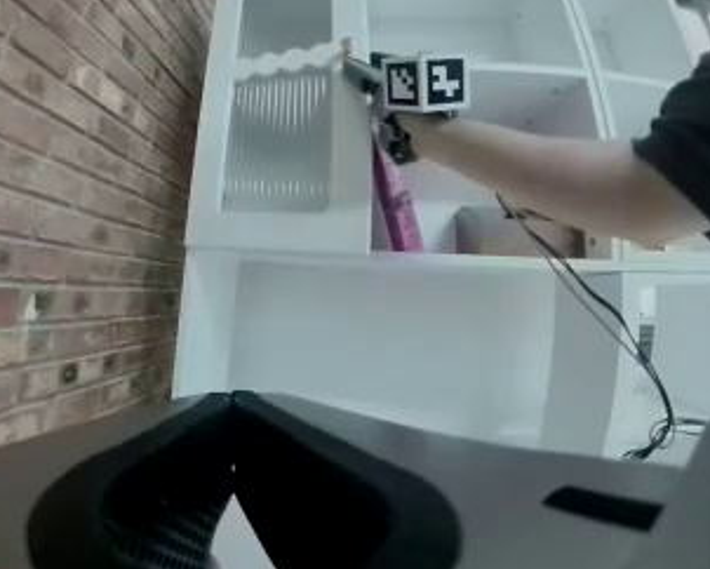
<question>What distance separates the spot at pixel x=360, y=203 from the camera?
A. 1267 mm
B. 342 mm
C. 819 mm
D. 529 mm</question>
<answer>D</answer>
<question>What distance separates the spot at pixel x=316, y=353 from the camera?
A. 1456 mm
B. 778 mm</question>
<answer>B</answer>
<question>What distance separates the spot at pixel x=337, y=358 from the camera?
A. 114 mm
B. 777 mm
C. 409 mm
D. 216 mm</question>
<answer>B</answer>
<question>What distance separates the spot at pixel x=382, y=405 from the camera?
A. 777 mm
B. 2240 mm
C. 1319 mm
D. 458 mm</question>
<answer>A</answer>
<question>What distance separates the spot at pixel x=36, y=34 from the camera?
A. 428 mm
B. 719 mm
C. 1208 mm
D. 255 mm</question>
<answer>D</answer>
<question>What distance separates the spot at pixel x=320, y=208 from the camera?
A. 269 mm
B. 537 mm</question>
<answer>B</answer>
